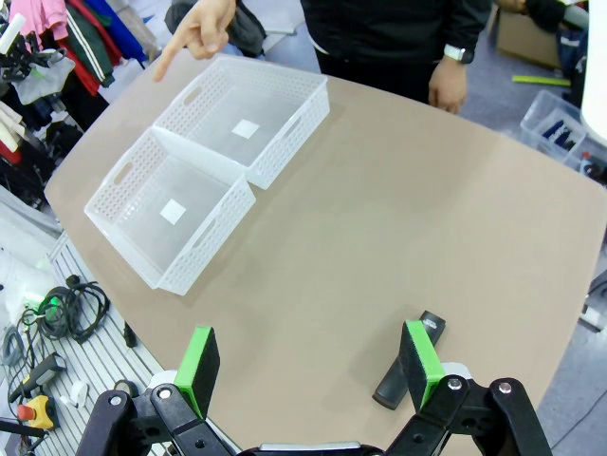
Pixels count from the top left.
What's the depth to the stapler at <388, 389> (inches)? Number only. 14.0
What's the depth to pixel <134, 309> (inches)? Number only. 20.8
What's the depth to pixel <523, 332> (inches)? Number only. 13.9
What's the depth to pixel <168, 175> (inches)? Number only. 25.2
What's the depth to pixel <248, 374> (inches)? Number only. 16.9
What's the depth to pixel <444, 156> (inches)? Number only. 19.4
